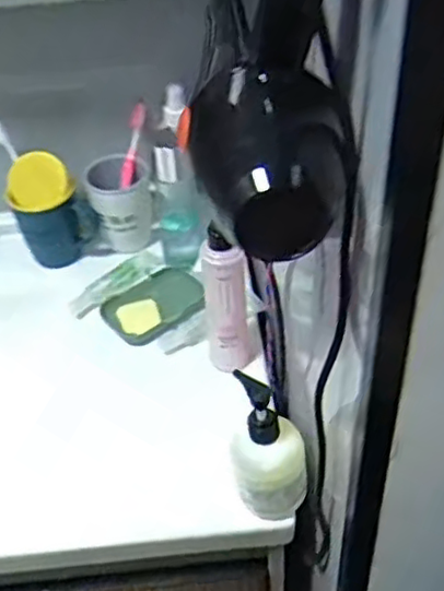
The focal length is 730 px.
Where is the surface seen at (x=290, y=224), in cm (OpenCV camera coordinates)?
(3.3, -3.5, 35.9)

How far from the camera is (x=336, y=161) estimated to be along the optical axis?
1.243ft

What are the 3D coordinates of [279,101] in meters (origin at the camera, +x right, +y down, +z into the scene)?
(0.030, -0.103, 0.385)

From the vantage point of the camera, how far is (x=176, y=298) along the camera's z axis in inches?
36.18

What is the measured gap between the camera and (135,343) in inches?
34.21

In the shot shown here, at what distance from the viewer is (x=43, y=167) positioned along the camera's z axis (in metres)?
0.899

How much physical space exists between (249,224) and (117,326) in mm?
545

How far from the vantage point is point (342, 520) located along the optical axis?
637 millimetres

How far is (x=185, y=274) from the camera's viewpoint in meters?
0.918

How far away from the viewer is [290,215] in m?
0.358

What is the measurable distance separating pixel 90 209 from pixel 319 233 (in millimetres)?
623

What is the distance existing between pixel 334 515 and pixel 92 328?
388mm

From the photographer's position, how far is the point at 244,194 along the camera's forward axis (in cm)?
36.4

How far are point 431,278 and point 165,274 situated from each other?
0.465m

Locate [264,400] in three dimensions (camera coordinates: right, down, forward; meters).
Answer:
(0.034, 0.086, 0.599)

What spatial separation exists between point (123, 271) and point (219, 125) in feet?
1.832

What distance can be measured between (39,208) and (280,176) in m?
0.586

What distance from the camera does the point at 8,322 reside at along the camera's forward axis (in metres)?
1.001
